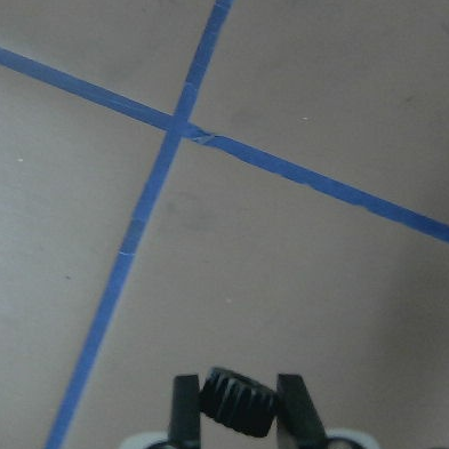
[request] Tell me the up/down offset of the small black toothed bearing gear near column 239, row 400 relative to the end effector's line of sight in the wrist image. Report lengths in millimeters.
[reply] Up: 8 mm.
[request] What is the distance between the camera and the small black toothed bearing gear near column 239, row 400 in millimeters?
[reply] ~147 mm.
